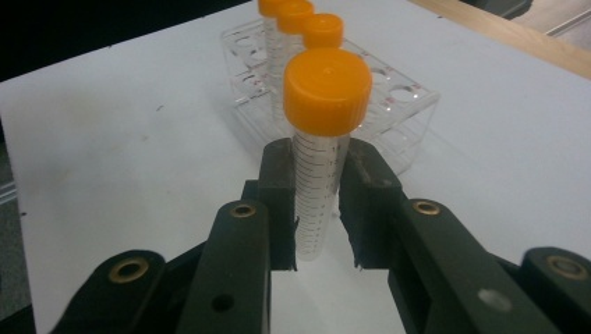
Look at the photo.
The orange-capped tube at (317, 146) is how far from the camera? Answer: 2.8 in
Taking 4 in as the threshold, is pixel (218, 195) beyond it from the camera? (yes/no) Answer: yes
Please report the distance between the lens and pixel (179, 32). Answer: 15.2 in
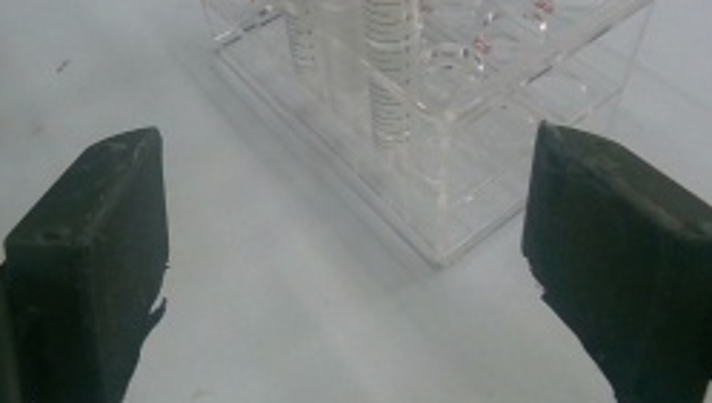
Pixel (701, 372) is how far from the camera? Answer: 3.2 in
Taking 10 in as the threshold, is pixel (533, 347) beyond it from the camera? (yes/no) Answer: no
Please report the distance between the lens and pixel (704, 21). Answer: 10.7 in
